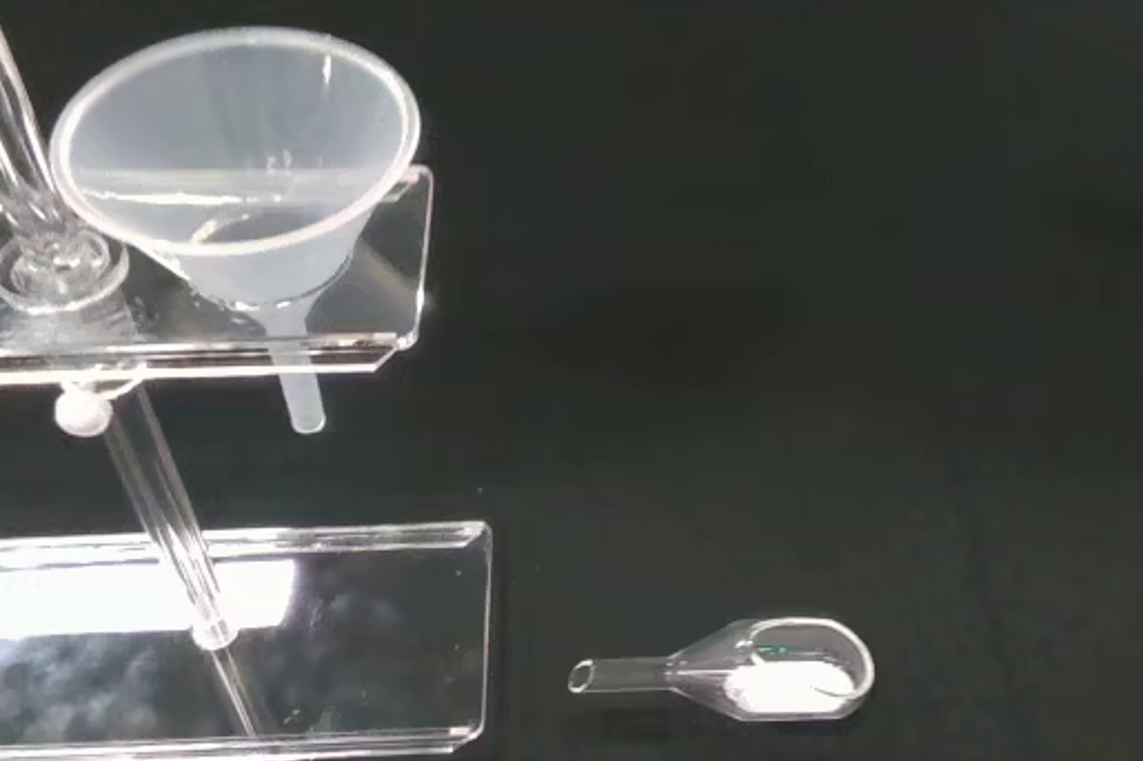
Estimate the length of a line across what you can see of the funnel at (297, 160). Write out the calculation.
Actual size ≈ 7.6 cm
Opposite edges: (183, 277), (389, 68)
Apparent size = √((389 − 183)² + (277 − 68)²) = 293 px
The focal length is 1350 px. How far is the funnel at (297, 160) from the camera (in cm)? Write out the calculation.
Distance from the camera = focal length × actual size / apparent size = 1350 × 7.6 / 293 = 35.0 cm
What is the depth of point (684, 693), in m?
0.480
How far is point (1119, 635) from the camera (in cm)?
49.7
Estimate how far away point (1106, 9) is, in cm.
78.8
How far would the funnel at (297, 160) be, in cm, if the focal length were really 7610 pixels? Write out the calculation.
Distance from the camera = focal length × actual size / apparent size = 7610 × 7.6 / 293 = 197.4 cm
